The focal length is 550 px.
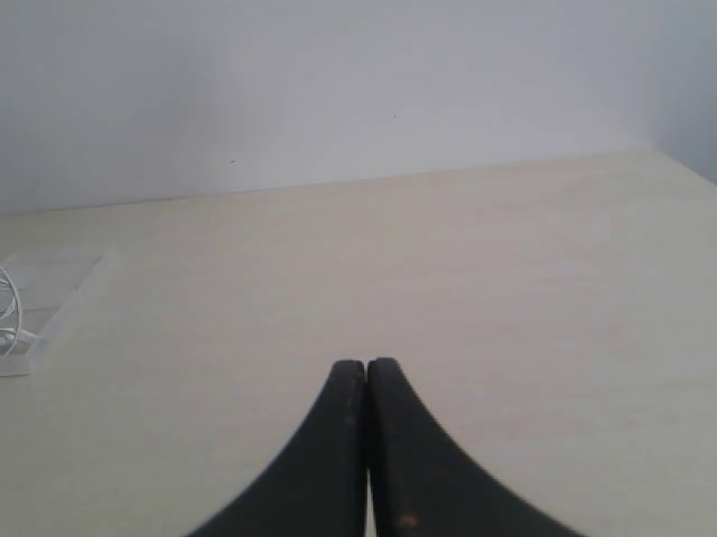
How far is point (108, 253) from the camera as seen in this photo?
60.4cm

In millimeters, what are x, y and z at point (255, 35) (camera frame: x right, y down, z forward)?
(-111, -233, 612)

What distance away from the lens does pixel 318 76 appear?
63.8 cm

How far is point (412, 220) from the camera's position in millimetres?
602

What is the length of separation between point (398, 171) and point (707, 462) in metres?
0.476

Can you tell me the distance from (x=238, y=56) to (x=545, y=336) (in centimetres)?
44.5

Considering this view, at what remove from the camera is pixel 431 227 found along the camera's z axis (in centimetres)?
58.2

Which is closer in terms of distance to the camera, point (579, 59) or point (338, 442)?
point (338, 442)

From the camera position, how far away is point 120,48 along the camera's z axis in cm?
61.9

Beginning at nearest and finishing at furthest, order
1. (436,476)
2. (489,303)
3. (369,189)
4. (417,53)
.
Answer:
(436,476)
(489,303)
(417,53)
(369,189)

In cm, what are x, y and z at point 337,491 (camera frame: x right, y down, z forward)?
(-0.2, 3.1, 7.1)

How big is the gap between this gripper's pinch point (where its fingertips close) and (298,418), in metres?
0.266

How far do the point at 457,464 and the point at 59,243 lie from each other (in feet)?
2.184

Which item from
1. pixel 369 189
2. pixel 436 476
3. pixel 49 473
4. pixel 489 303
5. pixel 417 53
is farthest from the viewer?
pixel 369 189

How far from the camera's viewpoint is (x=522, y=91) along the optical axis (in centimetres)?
65.2

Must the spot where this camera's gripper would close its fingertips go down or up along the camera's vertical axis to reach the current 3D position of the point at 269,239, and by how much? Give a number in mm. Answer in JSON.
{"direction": "up", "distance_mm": 41}

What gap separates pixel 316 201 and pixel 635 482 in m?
0.461

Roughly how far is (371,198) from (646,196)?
0.300m

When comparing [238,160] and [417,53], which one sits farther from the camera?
[238,160]

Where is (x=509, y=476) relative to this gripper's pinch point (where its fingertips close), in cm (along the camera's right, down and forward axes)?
(8.5, 9.6, 19.4)

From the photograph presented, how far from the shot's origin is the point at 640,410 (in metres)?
0.345

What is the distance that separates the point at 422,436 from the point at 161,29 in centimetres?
62.8

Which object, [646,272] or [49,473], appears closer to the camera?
[49,473]

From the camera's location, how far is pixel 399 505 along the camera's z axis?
6.7 cm

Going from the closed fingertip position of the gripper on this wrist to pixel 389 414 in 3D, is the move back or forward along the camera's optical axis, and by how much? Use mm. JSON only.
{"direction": "back", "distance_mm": 28}

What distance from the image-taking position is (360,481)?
0.290 ft

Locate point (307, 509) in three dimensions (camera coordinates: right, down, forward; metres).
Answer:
(-0.006, 0.032, 0.067)
